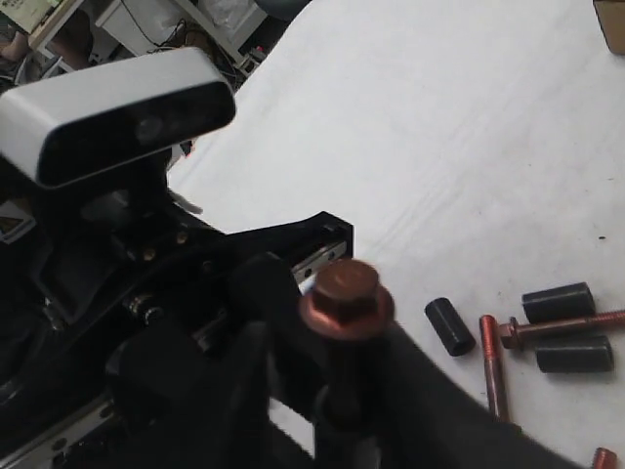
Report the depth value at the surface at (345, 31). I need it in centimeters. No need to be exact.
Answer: 55cm
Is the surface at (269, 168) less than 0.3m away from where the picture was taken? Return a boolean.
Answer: false
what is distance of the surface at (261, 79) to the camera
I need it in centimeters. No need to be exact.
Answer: 62cm
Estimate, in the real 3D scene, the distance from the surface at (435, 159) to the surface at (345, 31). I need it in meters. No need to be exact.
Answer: 0.25m
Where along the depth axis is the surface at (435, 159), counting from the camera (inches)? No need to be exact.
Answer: 15in
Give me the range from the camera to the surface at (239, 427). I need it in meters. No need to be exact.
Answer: 0.07m
